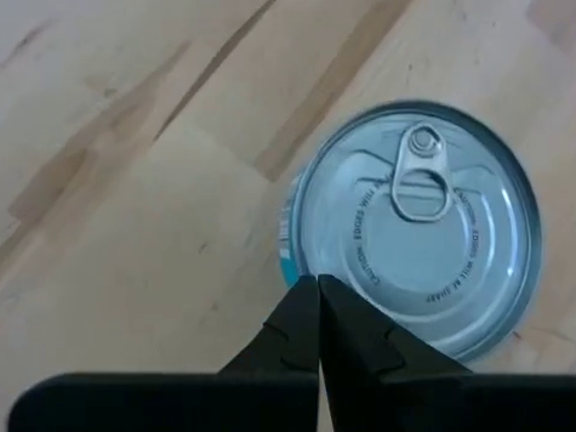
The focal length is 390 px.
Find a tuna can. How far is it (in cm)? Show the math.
Pixel: (412, 217)
Opposite edges: (307, 167), (539, 271)
Size in pixels = √((539 - 307)² + (271 - 167)²) = 254 px
Real size ≈ 9.0 cm
Distance = focal length · real size / size in pixels = 390 · 9.0 / 254 = 13.8 cm
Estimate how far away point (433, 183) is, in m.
0.14
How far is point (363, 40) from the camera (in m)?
0.16
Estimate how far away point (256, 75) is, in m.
0.15
